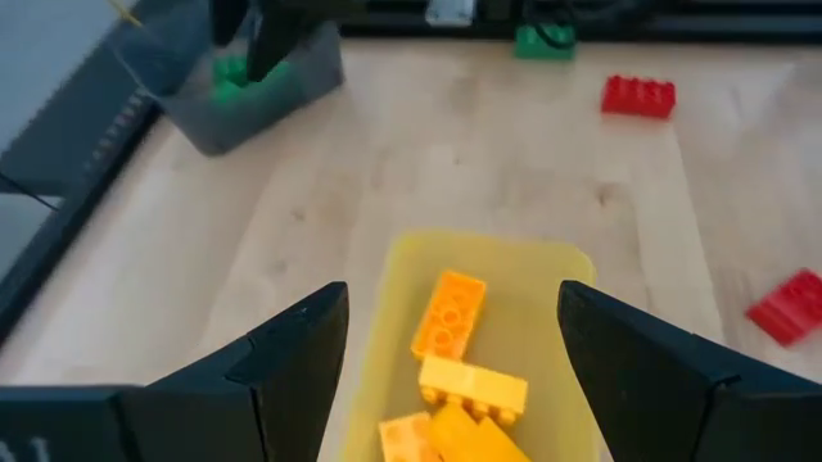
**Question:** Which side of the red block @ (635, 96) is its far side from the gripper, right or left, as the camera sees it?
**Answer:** right

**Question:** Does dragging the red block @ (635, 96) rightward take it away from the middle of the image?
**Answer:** yes

